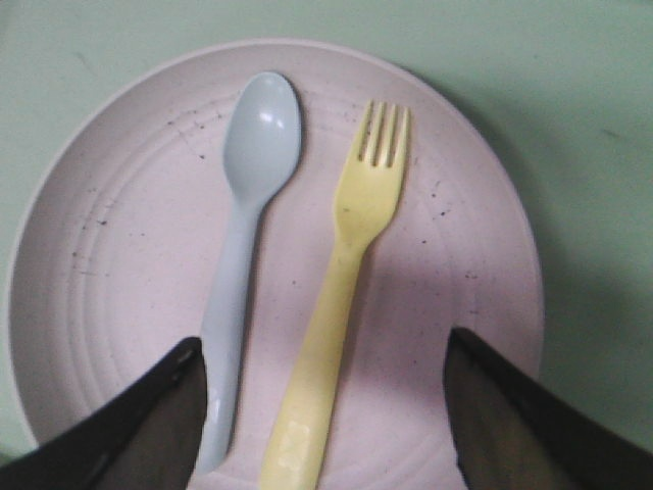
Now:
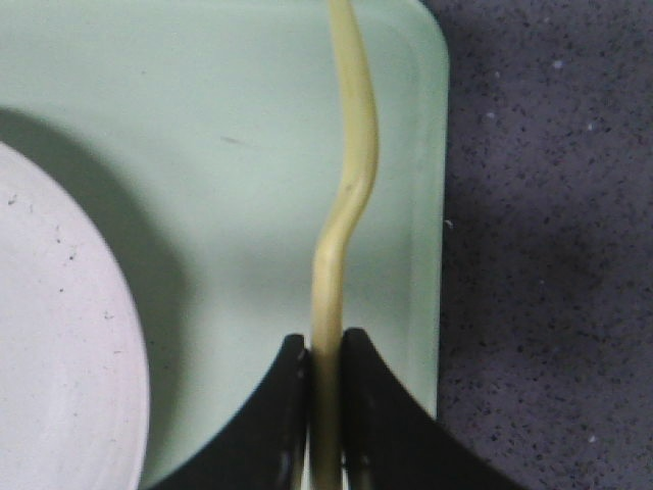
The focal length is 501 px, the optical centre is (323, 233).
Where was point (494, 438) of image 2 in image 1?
out of view
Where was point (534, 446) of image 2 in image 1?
out of view
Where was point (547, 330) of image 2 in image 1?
out of view
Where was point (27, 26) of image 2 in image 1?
out of view
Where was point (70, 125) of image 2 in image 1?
[459, 87]
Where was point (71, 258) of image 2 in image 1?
[443, 210]
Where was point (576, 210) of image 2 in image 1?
out of view
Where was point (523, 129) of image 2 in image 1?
out of view
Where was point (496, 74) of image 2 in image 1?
out of view
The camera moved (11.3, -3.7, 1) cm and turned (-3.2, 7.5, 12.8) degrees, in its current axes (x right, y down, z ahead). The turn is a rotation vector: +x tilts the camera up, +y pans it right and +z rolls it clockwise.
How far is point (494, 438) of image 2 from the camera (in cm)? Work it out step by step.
Same point in image 1: out of view, so can't triangulate
Depth ≈ 19.7 cm
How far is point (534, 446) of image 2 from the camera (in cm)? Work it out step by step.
Same point in image 1: out of view, so can't triangulate
Depth ≈ 19.7 cm
